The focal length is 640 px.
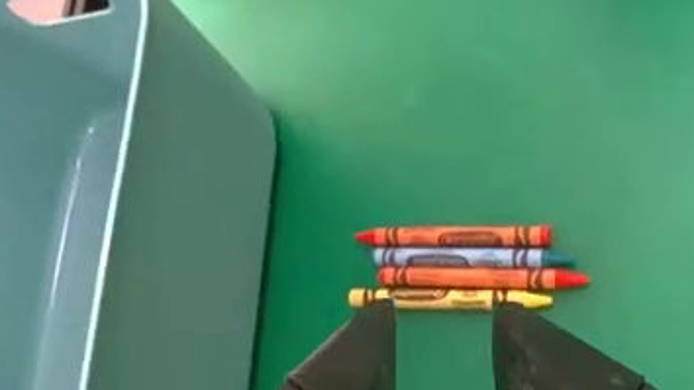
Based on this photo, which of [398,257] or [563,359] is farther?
[398,257]

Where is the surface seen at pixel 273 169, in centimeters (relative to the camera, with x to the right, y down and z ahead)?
(-3.7, -1.3, 33.4)

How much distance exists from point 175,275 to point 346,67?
0.148m

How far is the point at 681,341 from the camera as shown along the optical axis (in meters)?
0.234

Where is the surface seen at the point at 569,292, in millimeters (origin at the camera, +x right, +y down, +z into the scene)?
(93, 41, 258)

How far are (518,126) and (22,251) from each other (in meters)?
0.289

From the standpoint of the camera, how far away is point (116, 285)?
21.9cm

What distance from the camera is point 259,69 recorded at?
36.7 centimetres

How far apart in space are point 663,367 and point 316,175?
0.184 metres

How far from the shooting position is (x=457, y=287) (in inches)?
10.91

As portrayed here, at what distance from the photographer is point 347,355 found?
0.268 feet

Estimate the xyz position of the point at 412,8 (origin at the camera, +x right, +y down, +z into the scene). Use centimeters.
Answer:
(3.5, -9.6, 33.0)

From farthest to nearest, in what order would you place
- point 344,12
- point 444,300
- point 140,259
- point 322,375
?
point 344,12, point 444,300, point 140,259, point 322,375

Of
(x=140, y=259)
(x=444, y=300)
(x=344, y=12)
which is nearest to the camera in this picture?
(x=140, y=259)

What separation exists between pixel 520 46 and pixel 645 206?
0.315 feet

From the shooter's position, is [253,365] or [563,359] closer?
[563,359]

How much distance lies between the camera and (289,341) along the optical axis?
1.028 ft

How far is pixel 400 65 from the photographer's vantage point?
325 millimetres

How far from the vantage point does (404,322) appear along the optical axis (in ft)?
0.944

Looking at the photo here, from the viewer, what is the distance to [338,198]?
321 millimetres

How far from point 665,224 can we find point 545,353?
19.5cm

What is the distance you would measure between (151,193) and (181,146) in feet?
0.089

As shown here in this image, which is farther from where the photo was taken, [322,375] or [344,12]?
[344,12]
